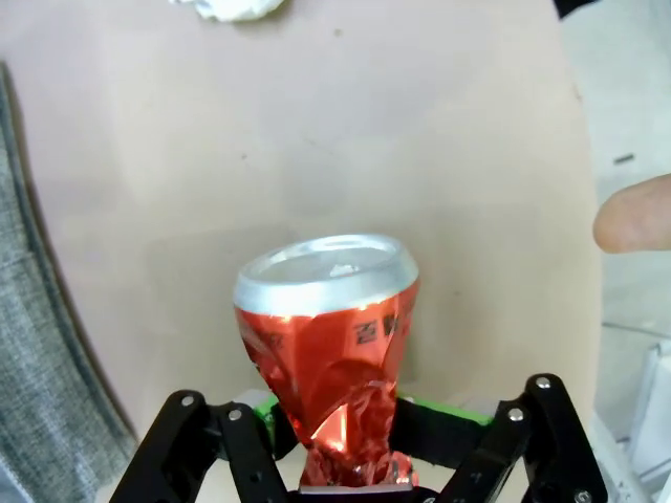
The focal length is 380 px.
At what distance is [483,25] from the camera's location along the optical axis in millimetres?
126

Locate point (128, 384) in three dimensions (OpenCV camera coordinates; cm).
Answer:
(-11.4, 6.9, 18.6)

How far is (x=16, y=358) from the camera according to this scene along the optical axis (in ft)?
0.44

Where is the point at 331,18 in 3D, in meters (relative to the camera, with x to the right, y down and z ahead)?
(-0.001, -0.096, 0.131)

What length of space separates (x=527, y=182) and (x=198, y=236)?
0.14 meters

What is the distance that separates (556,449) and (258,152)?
0.14 meters

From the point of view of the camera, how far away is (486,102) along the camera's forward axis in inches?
5.28

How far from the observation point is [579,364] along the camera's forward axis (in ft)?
0.52

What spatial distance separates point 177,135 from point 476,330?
0.15 meters

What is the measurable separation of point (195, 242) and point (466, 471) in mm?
136

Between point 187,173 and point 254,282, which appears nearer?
point 254,282

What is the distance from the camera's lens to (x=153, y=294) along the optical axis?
16.9 centimetres

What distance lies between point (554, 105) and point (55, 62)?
0.24m

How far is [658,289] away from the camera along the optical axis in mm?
1004

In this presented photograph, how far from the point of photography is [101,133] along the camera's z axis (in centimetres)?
15.2

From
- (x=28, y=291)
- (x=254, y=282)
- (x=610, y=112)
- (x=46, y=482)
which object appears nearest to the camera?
(x=254, y=282)

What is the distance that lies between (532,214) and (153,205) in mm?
163

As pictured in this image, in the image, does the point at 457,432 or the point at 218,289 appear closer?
the point at 457,432

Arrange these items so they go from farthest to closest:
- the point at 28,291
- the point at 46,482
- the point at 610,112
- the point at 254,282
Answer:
the point at 610,112 → the point at 28,291 → the point at 46,482 → the point at 254,282

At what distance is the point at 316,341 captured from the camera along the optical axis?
89mm

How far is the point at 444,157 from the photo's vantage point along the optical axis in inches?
5.58

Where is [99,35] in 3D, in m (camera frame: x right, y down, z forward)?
(-0.115, -0.110, 0.139)
